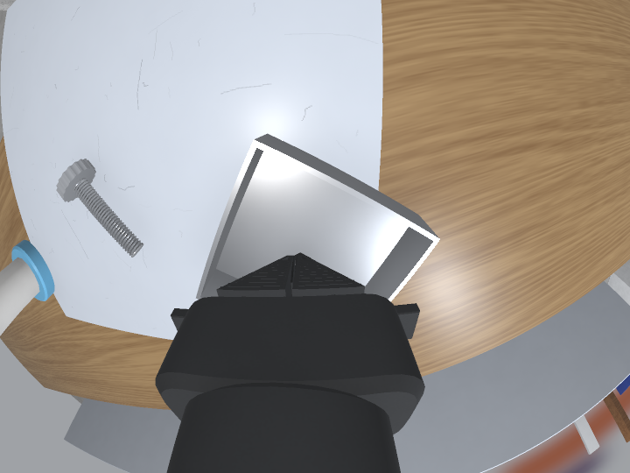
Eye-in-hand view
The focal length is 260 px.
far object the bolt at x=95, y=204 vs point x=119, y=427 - Point x=119, y=427
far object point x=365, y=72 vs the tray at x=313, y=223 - The tray at x=313, y=223
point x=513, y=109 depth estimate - 14 centimeters
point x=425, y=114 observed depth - 15 centimeters
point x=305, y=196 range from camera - 18 centimeters
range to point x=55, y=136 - 15 centimeters
